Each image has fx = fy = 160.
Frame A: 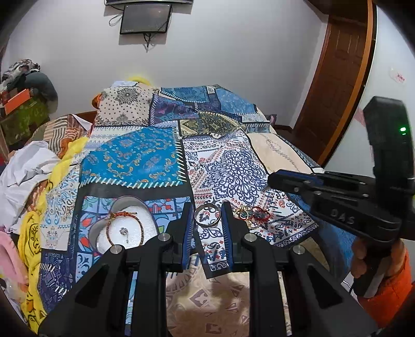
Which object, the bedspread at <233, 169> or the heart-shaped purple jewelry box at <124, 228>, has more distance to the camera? The bedspread
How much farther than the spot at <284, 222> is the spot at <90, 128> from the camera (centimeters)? 34.0 cm
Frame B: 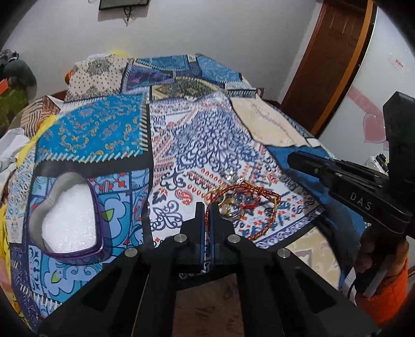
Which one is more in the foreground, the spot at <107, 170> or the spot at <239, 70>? The spot at <107, 170>
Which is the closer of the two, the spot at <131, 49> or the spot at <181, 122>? The spot at <181, 122>
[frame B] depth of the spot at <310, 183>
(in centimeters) 16.9 cm
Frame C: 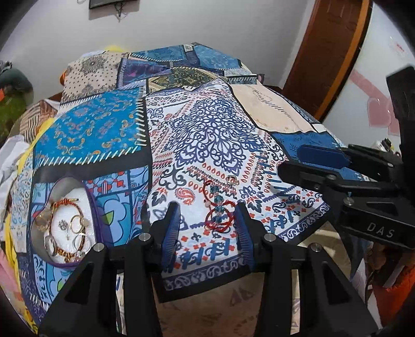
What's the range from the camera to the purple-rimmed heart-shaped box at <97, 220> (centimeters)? 11.0 cm
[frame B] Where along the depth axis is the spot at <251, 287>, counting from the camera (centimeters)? 4.7 cm
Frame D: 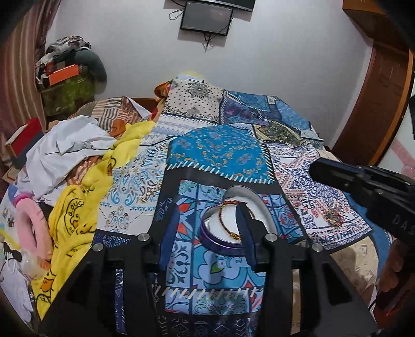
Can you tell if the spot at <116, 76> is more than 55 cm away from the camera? Yes
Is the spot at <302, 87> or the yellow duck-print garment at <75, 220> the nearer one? The yellow duck-print garment at <75, 220>
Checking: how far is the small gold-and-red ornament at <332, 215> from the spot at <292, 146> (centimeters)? 26.5 cm
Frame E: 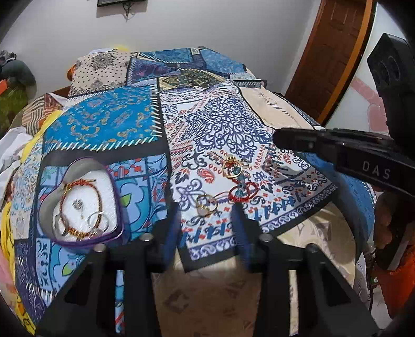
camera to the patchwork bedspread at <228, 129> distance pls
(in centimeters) 19.7 cm
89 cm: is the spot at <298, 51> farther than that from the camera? Yes
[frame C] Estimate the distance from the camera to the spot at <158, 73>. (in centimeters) 39.5 cm
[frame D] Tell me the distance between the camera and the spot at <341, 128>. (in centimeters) 164.9 cm
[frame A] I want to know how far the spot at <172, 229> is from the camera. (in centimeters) 8.8 cm
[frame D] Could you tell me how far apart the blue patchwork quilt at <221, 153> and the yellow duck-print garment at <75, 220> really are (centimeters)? 42.2 cm
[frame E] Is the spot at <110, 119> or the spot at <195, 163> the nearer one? The spot at <195, 163>
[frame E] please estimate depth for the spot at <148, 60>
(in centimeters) 53.2 cm
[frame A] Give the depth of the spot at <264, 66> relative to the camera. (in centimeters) 142.5 cm
